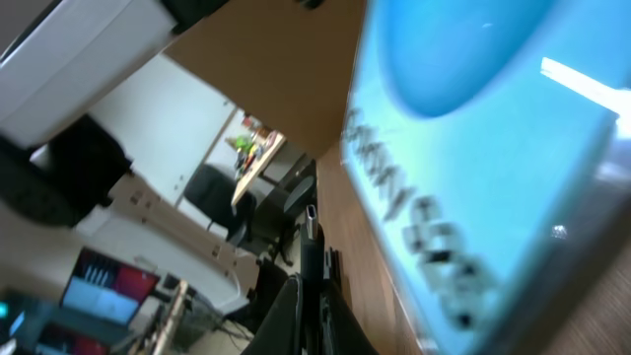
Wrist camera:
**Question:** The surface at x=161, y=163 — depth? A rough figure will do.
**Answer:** about 274 cm

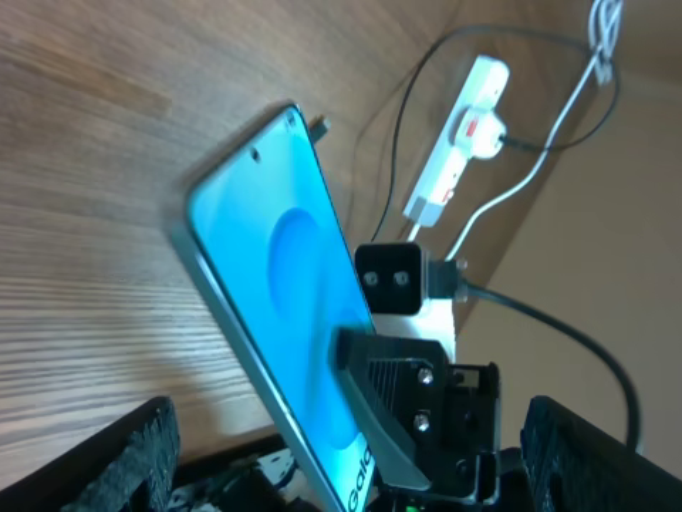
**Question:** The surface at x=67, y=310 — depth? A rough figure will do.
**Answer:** about 32 cm

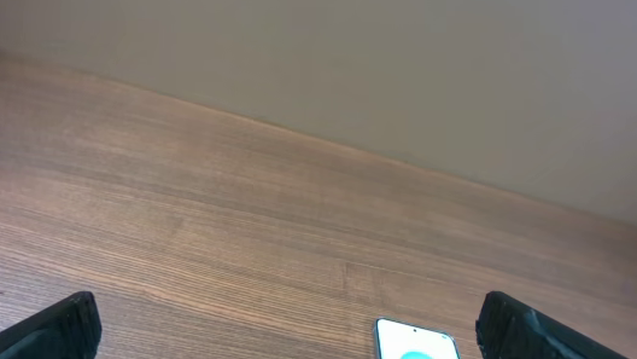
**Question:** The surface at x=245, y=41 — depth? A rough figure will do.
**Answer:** about 57 cm

